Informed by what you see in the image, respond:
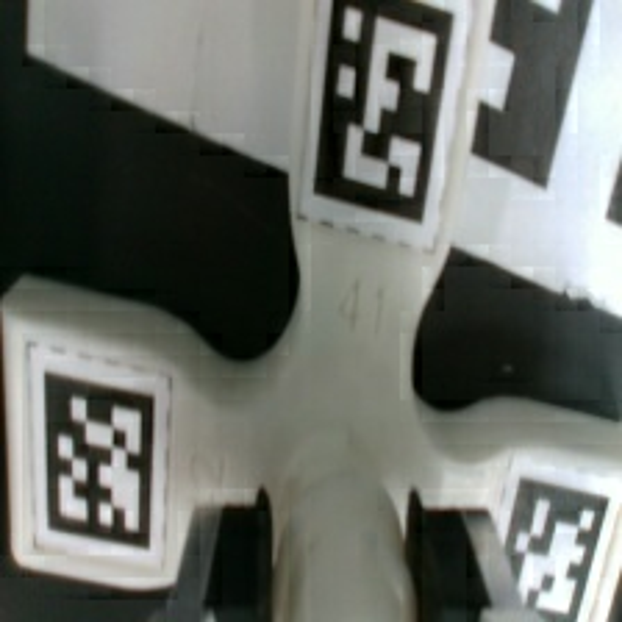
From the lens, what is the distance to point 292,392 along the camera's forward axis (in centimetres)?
7.3

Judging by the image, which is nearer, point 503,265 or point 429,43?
point 429,43

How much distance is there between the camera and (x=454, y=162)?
0.07 m

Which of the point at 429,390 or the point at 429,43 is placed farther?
the point at 429,390

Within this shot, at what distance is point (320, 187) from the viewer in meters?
0.07

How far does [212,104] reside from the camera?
0.08m

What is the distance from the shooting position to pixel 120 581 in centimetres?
9.1

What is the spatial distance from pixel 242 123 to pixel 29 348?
4.6 centimetres

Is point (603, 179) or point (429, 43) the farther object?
point (603, 179)

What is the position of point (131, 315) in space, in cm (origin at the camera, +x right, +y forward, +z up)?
(-3.6, 8.6, -0.1)

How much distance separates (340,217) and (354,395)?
17 mm

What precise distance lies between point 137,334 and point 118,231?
0.046 feet

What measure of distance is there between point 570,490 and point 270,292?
0.219ft

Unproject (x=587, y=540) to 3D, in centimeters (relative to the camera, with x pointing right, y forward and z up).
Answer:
(5.8, 9.4, -2.8)

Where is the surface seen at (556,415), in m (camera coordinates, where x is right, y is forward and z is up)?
(0.052, 0.095, -0.013)

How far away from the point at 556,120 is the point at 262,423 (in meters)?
0.07

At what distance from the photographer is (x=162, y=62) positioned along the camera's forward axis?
0.08 metres

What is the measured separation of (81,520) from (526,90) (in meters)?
0.10

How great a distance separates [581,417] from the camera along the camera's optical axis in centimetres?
9.7

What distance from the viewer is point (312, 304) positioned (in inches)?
2.77

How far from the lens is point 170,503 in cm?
8.7
